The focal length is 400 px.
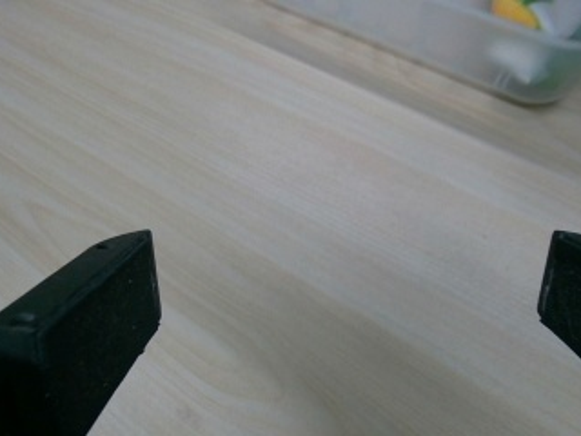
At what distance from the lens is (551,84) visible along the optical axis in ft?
0.63

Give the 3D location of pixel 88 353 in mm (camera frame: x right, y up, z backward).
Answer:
(-34, -23, -68)

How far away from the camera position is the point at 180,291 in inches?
7.69

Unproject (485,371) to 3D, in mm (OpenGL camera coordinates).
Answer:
(82, -64, -160)

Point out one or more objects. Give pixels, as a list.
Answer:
- pouch (518, 13)

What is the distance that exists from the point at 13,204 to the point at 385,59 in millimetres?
233

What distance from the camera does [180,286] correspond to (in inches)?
7.74

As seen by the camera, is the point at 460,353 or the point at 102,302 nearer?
the point at 102,302

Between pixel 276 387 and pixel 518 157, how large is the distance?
16.4 centimetres

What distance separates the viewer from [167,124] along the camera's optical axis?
0.787 feet

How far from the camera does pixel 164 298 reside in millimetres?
195

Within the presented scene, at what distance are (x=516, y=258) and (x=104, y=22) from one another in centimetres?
31.1

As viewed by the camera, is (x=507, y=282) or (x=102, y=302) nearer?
(x=102, y=302)

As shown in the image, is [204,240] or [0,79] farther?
[0,79]

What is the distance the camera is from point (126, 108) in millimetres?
251

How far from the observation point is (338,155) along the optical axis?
0.21 metres

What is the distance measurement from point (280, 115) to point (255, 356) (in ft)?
0.44

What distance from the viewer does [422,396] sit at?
6.32 inches
